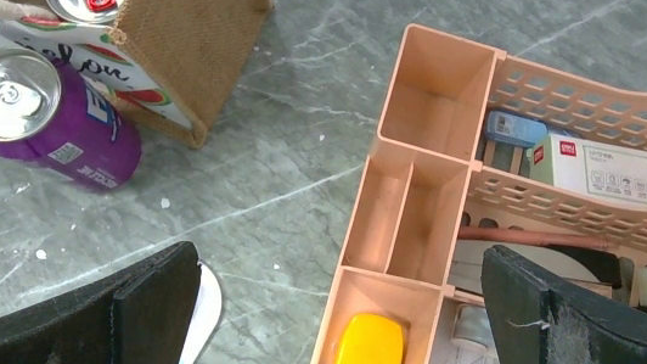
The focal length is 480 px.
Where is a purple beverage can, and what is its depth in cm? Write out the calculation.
Location: (28, 107)
Edges: (33, 164), (68, 64)
Span in pixels = sqrt((68 - 33)^2 + (164 - 64)^2) = 106 px
Physical span: about 6.0 cm
Distance from the camera = focal length * physical span / span in pixels = 480 * 6.0 / 106 = 27.2 cm
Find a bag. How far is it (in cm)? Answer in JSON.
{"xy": [174, 49], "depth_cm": 28.4}
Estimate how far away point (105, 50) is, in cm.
25.9
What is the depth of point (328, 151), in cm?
38.5
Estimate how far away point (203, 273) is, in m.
0.353
